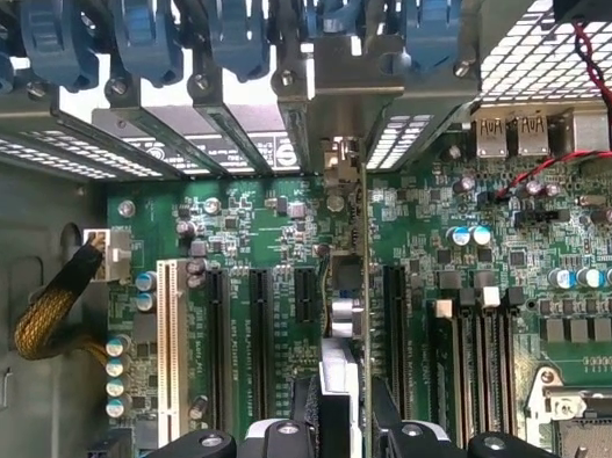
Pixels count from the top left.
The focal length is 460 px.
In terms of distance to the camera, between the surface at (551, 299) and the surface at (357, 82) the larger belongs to the surface at (551, 299).
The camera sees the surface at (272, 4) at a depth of 9.9cm.
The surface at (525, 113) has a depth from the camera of 18.9cm.
